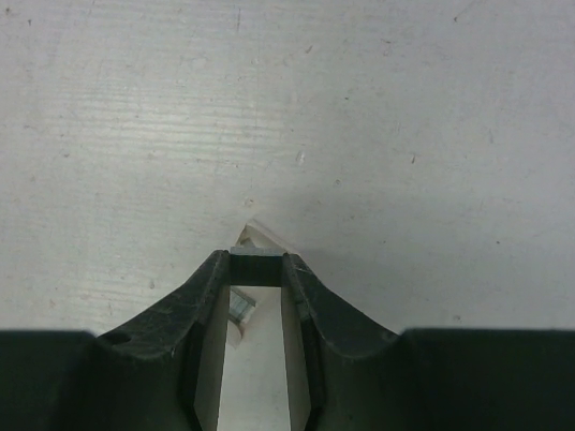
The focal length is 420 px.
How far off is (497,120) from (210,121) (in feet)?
0.45

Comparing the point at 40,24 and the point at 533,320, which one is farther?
the point at 533,320

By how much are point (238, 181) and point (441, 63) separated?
0.366 feet

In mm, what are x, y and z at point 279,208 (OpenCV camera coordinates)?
(-4, -3, 203)

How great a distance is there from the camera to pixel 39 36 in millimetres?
191

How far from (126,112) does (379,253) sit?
0.14 metres

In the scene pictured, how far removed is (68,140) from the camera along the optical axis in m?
0.20

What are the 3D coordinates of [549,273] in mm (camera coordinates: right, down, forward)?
(128, 28, 212)

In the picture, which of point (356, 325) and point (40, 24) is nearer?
point (356, 325)

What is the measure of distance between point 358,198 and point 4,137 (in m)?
0.17

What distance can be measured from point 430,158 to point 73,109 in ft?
0.56

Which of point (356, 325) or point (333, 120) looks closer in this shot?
point (356, 325)

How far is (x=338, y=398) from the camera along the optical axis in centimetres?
5.4

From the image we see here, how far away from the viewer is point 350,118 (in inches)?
7.94

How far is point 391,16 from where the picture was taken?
0.20 metres

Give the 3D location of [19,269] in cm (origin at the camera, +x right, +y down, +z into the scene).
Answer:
(-13.1, 2.7, 19.9)

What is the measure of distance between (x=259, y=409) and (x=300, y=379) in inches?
5.78

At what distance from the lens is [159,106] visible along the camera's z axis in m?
0.20

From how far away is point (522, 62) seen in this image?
0.671 feet

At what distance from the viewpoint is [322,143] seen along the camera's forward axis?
0.662 ft

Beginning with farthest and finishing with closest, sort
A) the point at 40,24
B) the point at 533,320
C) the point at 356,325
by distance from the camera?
the point at 533,320, the point at 40,24, the point at 356,325

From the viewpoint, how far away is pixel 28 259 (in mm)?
198

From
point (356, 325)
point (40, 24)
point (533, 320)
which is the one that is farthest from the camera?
point (533, 320)
